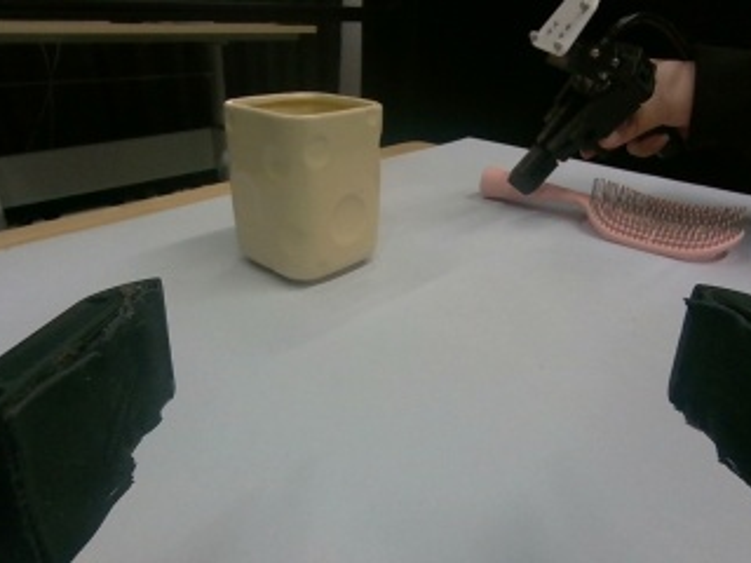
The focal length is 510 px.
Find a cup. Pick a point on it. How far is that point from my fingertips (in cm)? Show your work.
Where the fingertips would meet: pixel (416, 315), depth ≈ 11.4 cm
Cup: pixel (301, 134), depth ≈ 28.7 cm
Forward = object depth - fingertip depth = 28.7 - 11.4 = 17.3 cm
Right of the fingertips ≈ -5.0 cm
Down from the fingertips ≈ -9.1 cm
Total distance = sqrt(forward^2 + right^2 + down^2) = sqrt(17.3^2 + (-5.0)^2 + (-9.1)^2) = 20.2 cm
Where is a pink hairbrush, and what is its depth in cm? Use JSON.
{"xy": [686, 231], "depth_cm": 42.1}
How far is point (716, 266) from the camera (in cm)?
39.2
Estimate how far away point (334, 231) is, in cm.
32.9
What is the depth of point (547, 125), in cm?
45.6
